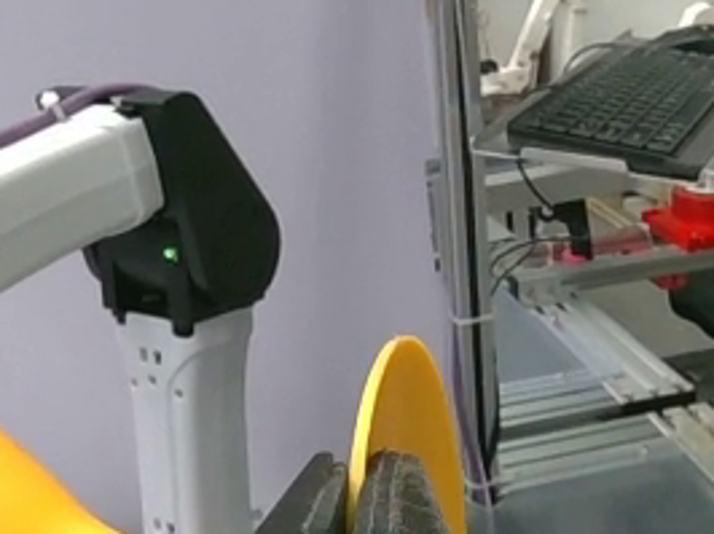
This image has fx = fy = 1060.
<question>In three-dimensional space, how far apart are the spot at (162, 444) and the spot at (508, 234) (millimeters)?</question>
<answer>~984 millimeters.</answer>
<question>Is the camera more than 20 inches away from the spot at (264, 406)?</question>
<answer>Yes.</answer>
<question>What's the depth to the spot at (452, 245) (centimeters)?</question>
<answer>~90.0 centimeters.</answer>
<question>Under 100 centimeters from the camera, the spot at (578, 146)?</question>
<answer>Yes.</answer>
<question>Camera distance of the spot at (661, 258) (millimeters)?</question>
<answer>~1505 millimeters.</answer>
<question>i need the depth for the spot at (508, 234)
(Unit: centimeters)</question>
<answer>~150.4 centimeters.</answer>
